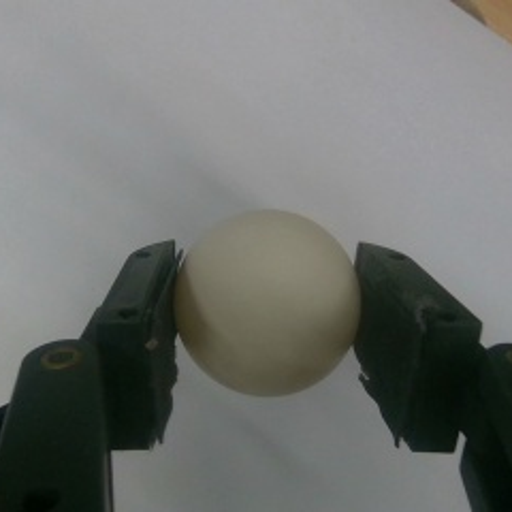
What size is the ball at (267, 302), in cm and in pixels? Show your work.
True size: about 3.7 cm
Opposite edges: (267, 212), (267, 395)
Size in the image = 395 - 212 = 183 px
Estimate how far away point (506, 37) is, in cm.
29.2
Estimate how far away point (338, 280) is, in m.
0.089
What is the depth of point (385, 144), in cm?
23.3
